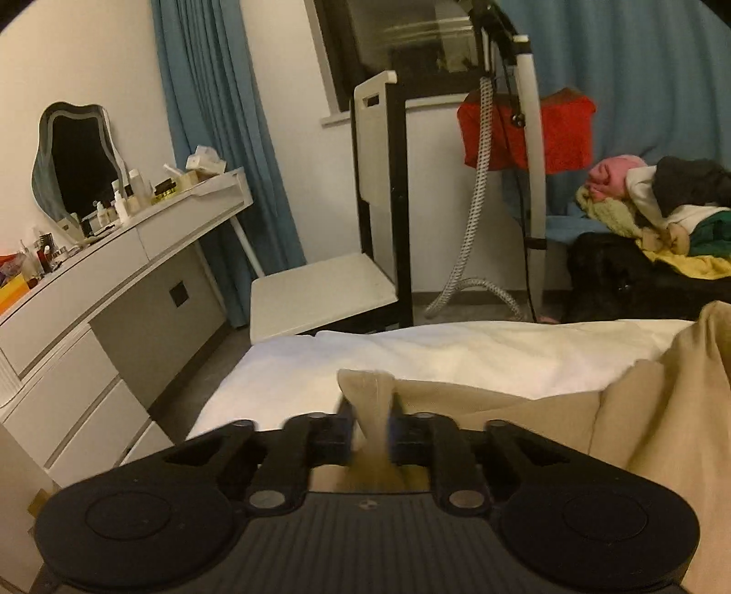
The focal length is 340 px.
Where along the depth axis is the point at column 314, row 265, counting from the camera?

Approximately 1.100 meters

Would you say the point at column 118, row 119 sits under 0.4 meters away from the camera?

No

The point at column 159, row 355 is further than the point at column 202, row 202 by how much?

Approximately 0.228 meters

